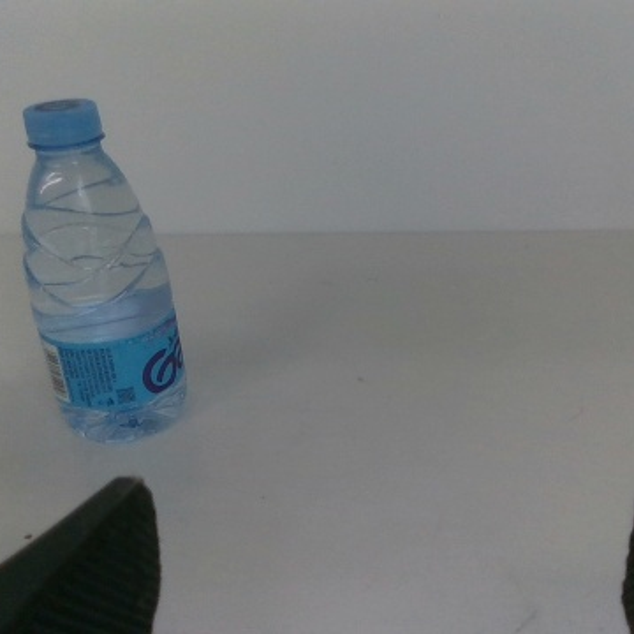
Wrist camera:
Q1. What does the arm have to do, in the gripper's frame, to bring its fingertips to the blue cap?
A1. 5.1 inches to the left, then 1.2 inches up, then 9.6 inches forward

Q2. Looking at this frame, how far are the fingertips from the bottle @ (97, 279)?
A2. 11.0 inches

